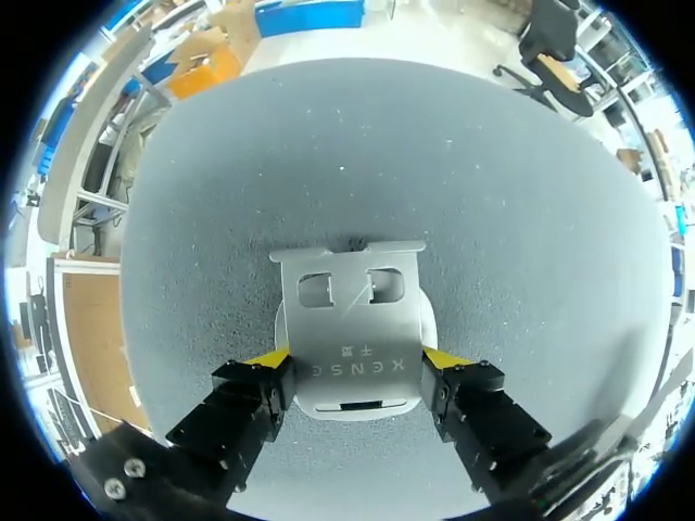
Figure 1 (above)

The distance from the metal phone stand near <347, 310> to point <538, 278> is 128 mm.
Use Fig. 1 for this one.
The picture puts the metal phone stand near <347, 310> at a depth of 100 mm.
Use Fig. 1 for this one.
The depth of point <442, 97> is 124 mm.
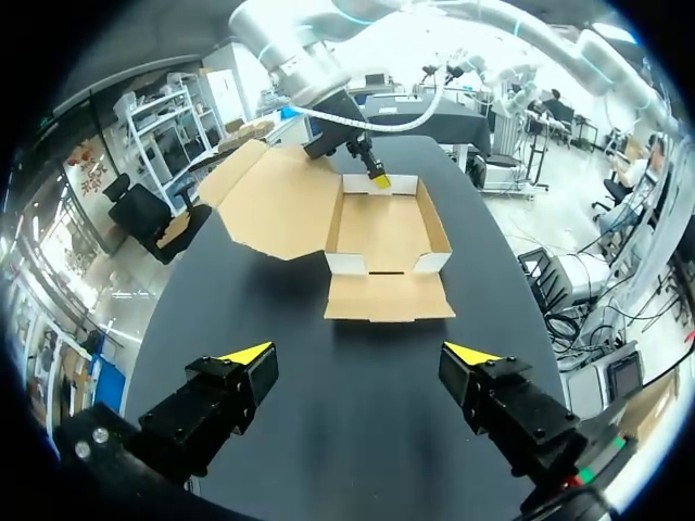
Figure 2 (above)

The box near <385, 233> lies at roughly 343 mm from the camera.
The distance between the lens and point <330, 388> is 230 mm.
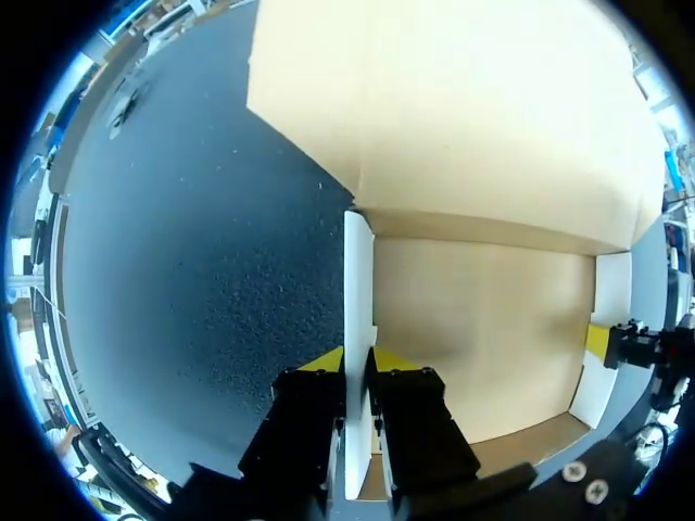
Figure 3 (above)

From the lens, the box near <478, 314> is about 113 mm away.
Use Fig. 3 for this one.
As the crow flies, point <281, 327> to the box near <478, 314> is 108 mm.
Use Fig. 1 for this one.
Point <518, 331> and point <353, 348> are 108 mm apart.
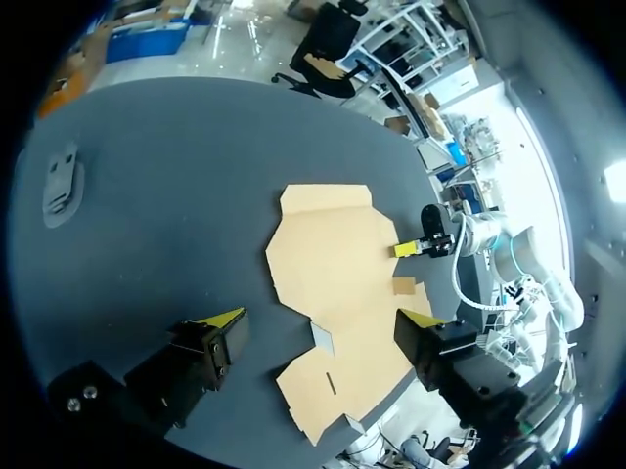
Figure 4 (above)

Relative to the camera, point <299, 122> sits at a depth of 346 mm.
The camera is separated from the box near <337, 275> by 307 mm.
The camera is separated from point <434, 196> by 699 mm.
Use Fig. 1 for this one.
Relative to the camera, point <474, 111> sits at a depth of 124 mm.
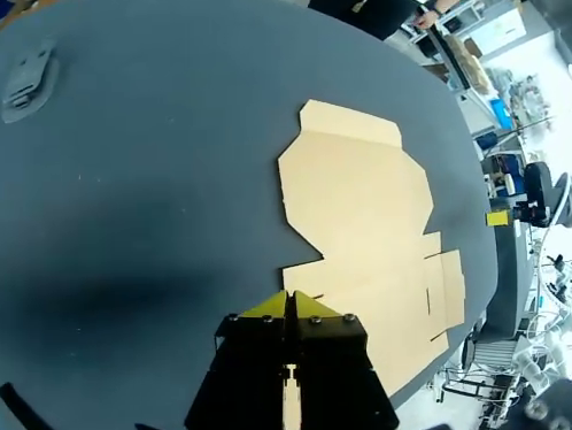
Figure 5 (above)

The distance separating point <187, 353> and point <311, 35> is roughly 452 mm.
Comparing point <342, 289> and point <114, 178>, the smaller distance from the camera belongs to point <114, 178>.
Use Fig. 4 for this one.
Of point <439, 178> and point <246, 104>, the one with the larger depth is point <439, 178>.
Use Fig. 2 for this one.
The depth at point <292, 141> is 3126 mm.
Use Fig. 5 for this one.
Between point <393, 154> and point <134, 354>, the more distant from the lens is point <393, 154>.
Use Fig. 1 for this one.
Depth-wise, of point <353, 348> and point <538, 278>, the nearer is point <353, 348>.
